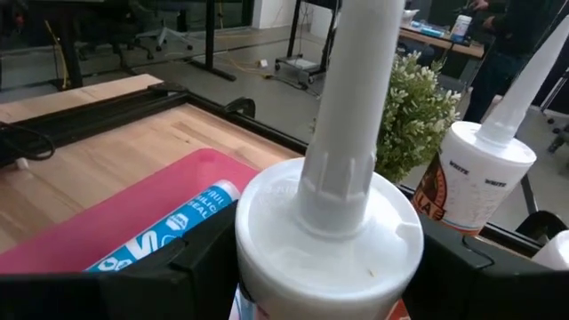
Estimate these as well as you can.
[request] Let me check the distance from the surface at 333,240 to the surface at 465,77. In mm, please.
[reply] My estimate is 3278 millimetres.
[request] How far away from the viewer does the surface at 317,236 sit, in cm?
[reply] Approximately 7.1 centimetres.
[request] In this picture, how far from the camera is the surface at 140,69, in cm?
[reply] 286.4 centimetres from the camera.
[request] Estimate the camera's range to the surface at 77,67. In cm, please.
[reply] Estimated at 219.6 centimetres.
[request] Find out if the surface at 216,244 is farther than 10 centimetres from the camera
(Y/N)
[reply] N.
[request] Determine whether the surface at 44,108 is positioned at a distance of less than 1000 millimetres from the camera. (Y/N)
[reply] Y.
